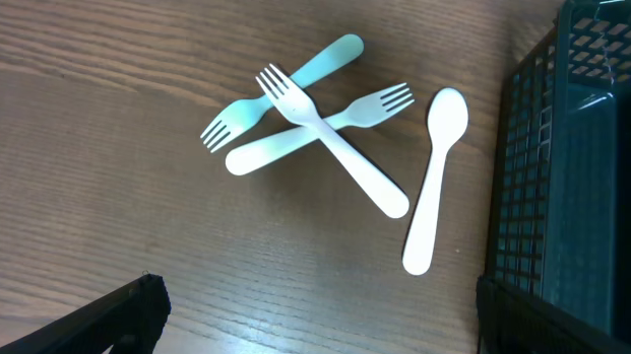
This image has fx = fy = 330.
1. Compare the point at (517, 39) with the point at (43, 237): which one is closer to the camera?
the point at (43, 237)
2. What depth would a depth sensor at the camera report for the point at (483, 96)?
About 0.286 meters from the camera.
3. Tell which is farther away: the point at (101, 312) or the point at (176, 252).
It's the point at (176, 252).
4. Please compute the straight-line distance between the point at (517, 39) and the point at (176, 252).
Around 0.348 meters.
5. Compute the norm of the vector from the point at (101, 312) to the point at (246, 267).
Estimated: 0.190 meters.
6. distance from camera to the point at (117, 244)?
About 0.257 meters.
